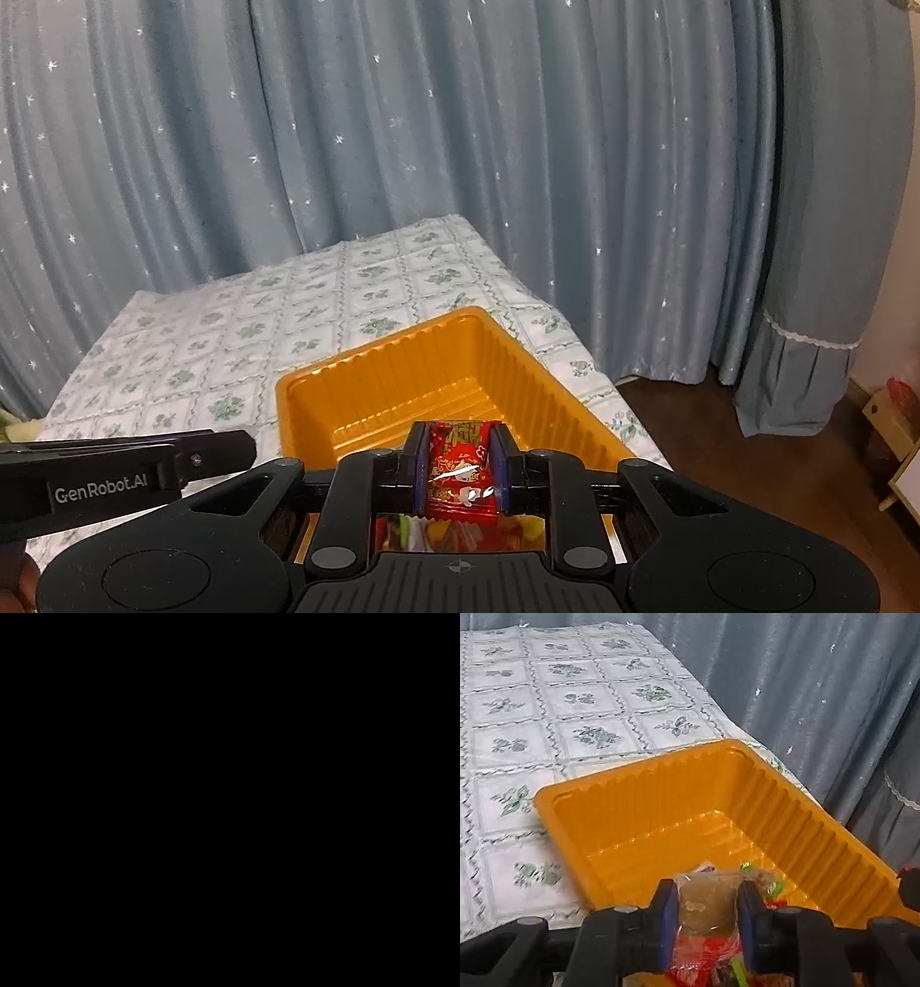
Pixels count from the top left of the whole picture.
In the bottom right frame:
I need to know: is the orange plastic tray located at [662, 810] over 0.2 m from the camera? yes
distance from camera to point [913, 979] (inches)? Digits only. 2.6
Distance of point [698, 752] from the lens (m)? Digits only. 0.410
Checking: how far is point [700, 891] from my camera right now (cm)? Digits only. 14.4
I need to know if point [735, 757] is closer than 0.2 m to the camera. no
